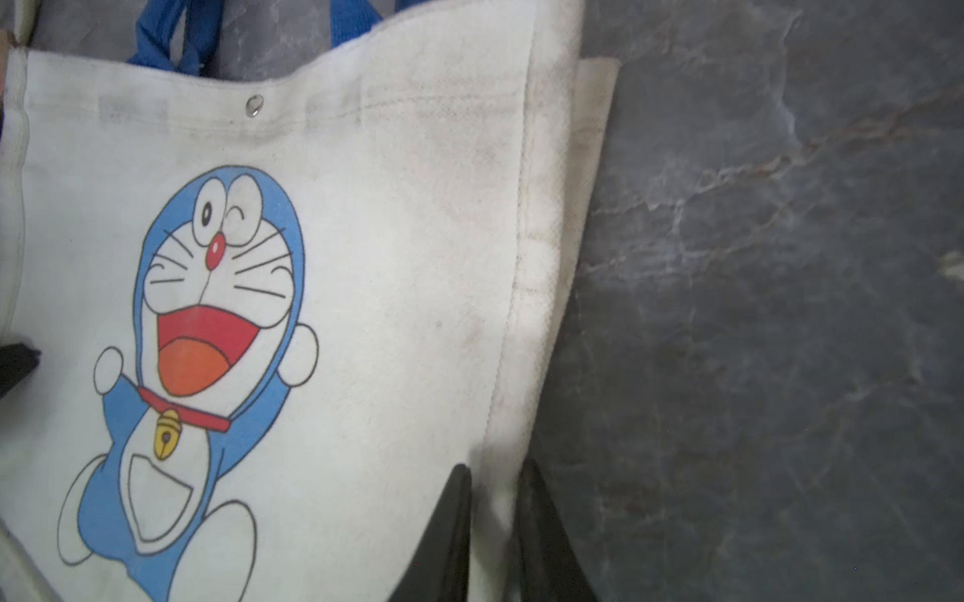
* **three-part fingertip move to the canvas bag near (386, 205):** left 36mm, then up 61mm, then forward 53mm
